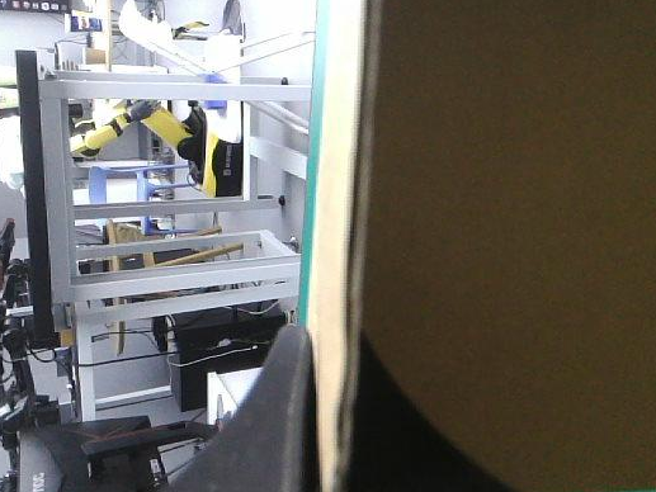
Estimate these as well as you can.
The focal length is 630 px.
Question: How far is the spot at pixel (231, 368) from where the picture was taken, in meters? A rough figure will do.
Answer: 2.25 m

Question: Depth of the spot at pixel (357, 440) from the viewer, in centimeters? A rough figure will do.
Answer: 8 cm

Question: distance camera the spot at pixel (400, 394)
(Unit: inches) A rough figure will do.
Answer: 4 in

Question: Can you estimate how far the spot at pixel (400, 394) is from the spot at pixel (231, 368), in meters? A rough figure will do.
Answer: 2.23 m

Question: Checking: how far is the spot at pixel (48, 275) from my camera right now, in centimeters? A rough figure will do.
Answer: 163 cm

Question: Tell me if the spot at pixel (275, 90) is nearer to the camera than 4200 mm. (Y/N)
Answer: Y

